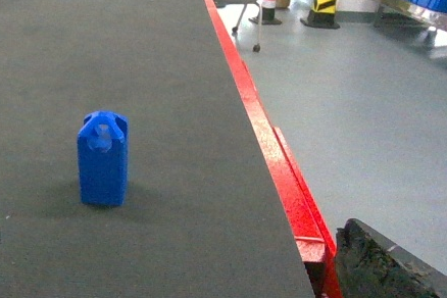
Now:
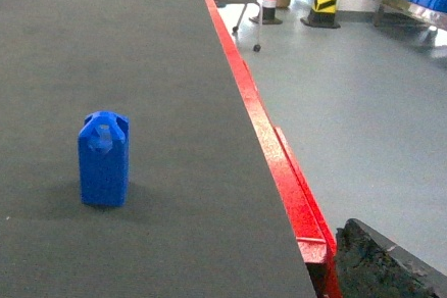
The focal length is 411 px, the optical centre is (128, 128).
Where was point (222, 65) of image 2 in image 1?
[222, 66]
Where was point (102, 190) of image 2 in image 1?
[101, 189]
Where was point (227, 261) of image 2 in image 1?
[225, 260]
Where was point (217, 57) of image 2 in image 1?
[217, 57]
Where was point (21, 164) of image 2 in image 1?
[21, 164]
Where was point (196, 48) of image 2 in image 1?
[195, 48]
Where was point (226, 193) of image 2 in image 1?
[224, 192]
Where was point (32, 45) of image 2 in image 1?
[31, 45]
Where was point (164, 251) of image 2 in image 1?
[163, 250]
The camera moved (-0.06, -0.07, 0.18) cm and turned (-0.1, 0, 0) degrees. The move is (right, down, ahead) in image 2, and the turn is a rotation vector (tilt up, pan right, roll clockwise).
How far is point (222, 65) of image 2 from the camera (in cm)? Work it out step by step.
In image 1: (222, 66)
Lens distortion: small
Corrected for the turn = (222, 66) rotated by (0.1, 0, 0) degrees = (222, 65)
Parallax in x = 222 - 222 = 0 px, too small to triangulate
Depth ≈ 79.2 cm
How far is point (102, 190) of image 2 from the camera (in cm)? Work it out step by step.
In image 1: (101, 189)
Lens distortion: small
Corrected for the turn = (101, 189) rotated by (0.1, 0, 0) degrees = (101, 188)
Parallax in y = 188 - 190 = -2 px, too small to triangulate
Depth ≈ 40.9 cm
